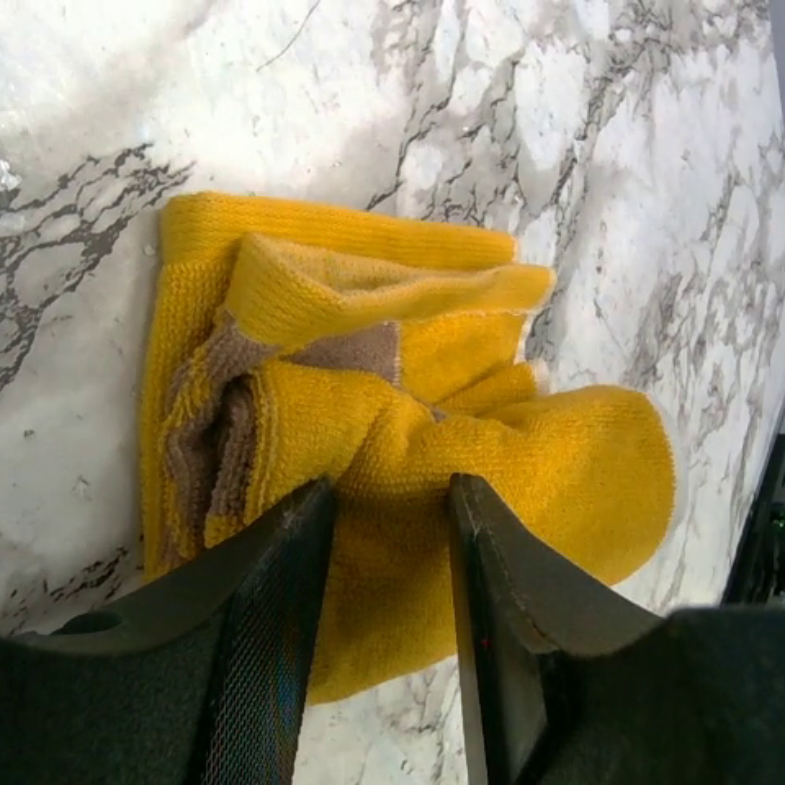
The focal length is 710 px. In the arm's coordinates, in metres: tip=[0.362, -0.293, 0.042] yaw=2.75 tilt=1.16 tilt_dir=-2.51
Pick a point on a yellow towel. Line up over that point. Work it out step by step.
Yellow towel: pixel (440, 442)
Going straight down, the gripper lands at: (385, 489)
Offset right in the picture ≈ 0.007 m
Offset up in the picture ≈ 0.010 m
Picture right, in the arm's axes = (cos(yaw), sin(yaw)) = (cos(2.75), sin(2.75)) = (-0.924, 0.382)
Picture up, in the arm's axes = (-sin(yaw), cos(yaw)) = (-0.382, -0.924)
Move = offset right × picture right + offset up × picture up = 0.007 × (-0.924, 0.382) + 0.010 × (-0.382, -0.924) = (-0.010, -0.007) m
Goal = tip + move = (0.362, -0.293) + (-0.010, -0.007) = (0.352, -0.300) m
Distance to move = √((-0.010)² + (-0.007)²) = 0.012 m
Lined up before the move (within 0.02 m)? 0.012 < 0.02, so yes
